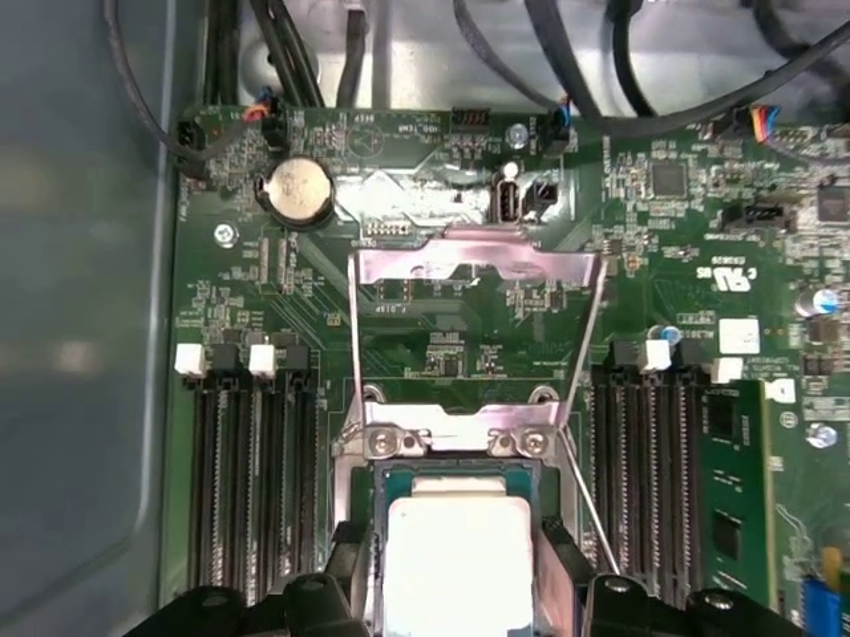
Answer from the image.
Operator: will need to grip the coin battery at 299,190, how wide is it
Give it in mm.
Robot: 24
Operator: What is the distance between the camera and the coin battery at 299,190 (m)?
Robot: 0.166
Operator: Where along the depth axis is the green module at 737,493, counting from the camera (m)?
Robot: 0.147
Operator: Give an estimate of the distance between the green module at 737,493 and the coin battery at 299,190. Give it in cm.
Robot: 15.7
